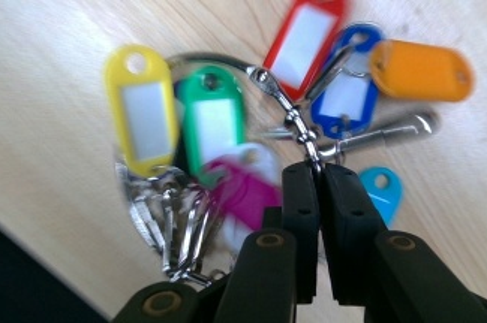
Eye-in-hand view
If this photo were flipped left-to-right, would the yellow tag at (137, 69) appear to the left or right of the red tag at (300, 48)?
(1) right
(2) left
1
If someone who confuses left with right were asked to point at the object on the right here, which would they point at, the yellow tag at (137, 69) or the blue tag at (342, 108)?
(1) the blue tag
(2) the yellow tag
2
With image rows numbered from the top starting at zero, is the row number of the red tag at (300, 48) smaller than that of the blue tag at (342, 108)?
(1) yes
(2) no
1
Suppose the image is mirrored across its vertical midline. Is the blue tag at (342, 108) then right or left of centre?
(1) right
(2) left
2
